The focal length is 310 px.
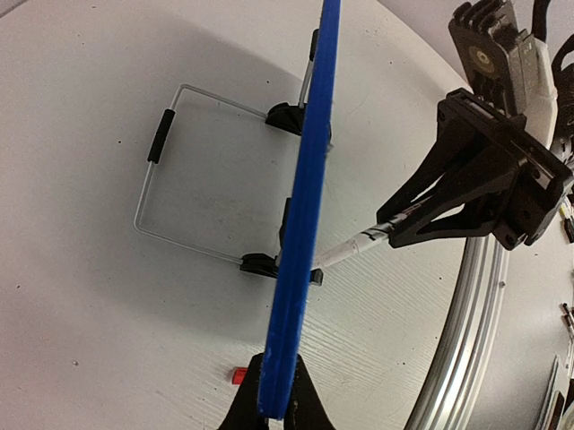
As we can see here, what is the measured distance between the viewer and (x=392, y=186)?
0.358 metres

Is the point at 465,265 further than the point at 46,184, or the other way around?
the point at 465,265

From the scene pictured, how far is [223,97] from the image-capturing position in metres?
0.304

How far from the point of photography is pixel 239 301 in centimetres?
25.2

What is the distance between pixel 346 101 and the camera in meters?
0.373

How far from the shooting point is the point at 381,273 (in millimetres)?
315

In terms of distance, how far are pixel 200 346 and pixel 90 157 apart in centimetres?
19.1

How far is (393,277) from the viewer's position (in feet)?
1.051

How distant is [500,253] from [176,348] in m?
0.480

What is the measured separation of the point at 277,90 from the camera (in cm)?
33.4

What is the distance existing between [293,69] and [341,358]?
334 millimetres

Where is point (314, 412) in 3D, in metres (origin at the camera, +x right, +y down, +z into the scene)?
(0.008, 0.047, 0.060)

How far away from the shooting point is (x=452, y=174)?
0.162 metres

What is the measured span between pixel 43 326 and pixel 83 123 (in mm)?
185

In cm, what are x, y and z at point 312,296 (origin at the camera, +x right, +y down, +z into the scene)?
(3.1, 8.1, 27.8)

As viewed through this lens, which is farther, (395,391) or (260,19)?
(260,19)

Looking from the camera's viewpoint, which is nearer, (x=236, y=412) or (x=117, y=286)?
(x=236, y=412)

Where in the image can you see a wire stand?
(160,137)
